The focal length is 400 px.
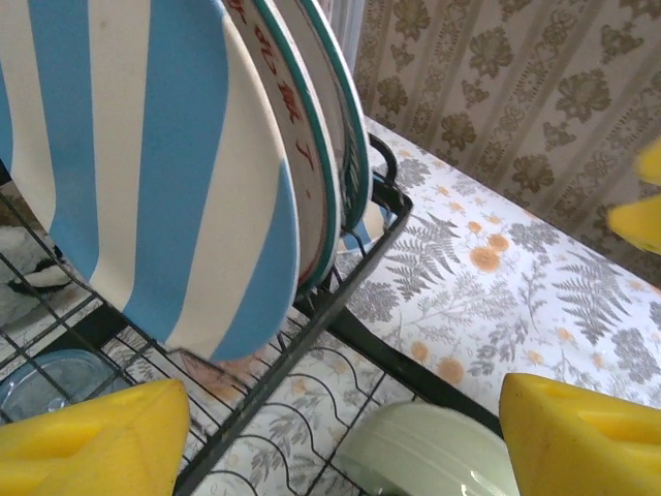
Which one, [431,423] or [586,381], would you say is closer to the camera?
[431,423]

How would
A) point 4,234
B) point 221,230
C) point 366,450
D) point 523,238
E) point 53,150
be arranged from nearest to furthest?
point 221,230
point 53,150
point 366,450
point 4,234
point 523,238

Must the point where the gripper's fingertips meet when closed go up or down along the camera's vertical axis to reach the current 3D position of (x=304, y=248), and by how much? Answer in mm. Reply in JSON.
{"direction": "up", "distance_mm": 34}

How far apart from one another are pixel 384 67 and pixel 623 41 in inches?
14.04

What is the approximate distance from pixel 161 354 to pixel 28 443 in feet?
1.18

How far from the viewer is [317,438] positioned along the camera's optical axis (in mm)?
382

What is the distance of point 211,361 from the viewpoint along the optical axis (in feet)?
0.64

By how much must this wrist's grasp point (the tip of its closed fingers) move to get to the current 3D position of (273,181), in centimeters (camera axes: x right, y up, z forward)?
(-2.0, 5.4, 2.4)

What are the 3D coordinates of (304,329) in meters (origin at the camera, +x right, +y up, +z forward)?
(-0.013, -0.036, 0.180)

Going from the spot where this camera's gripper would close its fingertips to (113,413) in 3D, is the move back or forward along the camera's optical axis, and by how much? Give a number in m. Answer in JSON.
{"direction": "back", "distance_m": 0.019}

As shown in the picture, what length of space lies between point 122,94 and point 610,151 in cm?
61.2

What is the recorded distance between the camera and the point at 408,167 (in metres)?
0.64

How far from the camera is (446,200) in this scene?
0.61 meters

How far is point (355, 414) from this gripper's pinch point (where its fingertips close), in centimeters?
33.3

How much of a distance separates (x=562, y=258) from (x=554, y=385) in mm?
551

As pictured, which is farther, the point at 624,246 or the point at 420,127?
the point at 420,127

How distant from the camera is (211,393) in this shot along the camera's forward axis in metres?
0.39

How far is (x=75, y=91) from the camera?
0.16 metres

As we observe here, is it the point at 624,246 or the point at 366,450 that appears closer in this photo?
the point at 366,450

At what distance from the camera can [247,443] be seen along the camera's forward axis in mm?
371

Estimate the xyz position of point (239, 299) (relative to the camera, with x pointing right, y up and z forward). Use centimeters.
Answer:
(-3.8, -2.0, 15.9)

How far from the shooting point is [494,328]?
18.85 inches

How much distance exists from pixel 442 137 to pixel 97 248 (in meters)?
0.62

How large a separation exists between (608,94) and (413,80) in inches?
11.55

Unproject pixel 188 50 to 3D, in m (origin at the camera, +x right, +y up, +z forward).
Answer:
(-0.041, 0.056, 0.112)

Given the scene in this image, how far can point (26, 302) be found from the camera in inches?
14.99

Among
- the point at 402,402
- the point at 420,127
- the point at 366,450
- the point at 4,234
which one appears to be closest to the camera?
the point at 366,450
